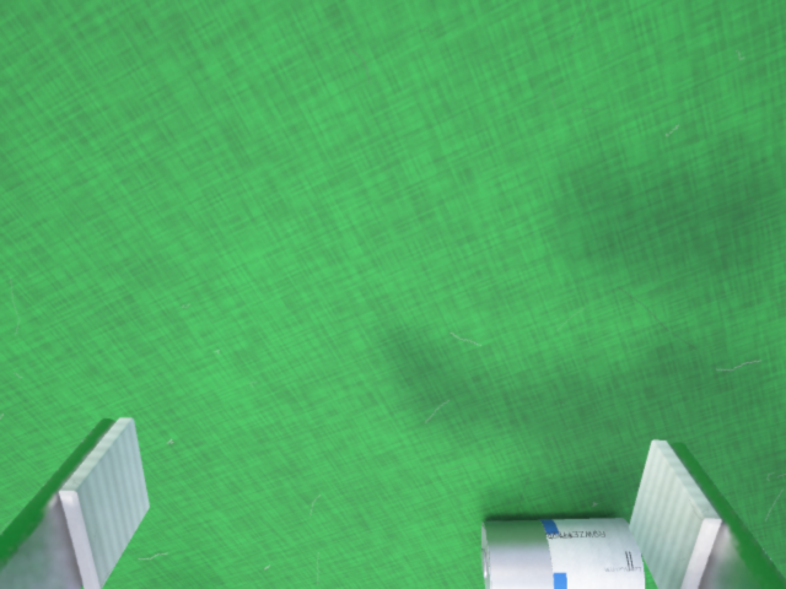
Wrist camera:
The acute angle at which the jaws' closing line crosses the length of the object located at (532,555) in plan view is 5°.
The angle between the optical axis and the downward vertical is 28°.
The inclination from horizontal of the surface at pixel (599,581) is 27°.
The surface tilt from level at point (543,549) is 70°.
